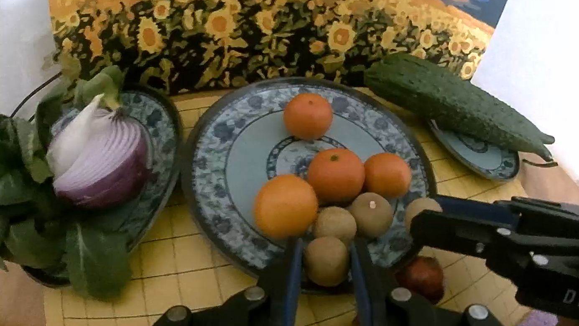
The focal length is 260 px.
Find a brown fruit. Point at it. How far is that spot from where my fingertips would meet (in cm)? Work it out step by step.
Where the fingertips would meet: at (322, 245), depth ≈ 13.1 cm
Brown fruit: at (372, 211), depth ≈ 14.1 cm
Forward = object depth - fingertip depth = 14.1 - 13.1 = 1.0 cm
Right of the fingertips ≈ 2.8 cm
Down from the fingertips ≈ -1.6 cm
Distance = sqrt(forward^2 + right^2 + down^2) = sqrt(1.0^2 + 2.8^2 + (-1.6)^2) = 3.4 cm
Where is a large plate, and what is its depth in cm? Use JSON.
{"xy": [240, 144], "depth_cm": 17.5}
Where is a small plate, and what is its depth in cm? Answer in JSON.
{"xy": [493, 163], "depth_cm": 24.2}
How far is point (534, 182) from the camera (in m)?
0.264
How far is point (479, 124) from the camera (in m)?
0.212
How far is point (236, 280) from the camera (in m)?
0.129
